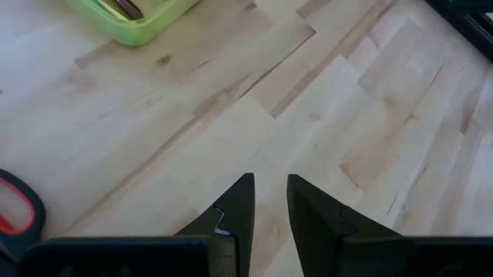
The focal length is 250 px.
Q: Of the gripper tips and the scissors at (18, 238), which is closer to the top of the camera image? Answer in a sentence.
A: The gripper tips are closer to the top edge than the scissors at (18, 238).
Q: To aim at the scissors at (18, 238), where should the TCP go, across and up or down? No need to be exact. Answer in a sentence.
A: Relative to where the gripper currently aims, the scissors at (18, 238) lie 169mm left and 66mm down.
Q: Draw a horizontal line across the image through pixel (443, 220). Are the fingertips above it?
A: Yes.
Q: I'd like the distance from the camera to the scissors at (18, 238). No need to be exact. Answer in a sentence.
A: In this image, the depth of the scissors at (18, 238) is roughly 170mm.
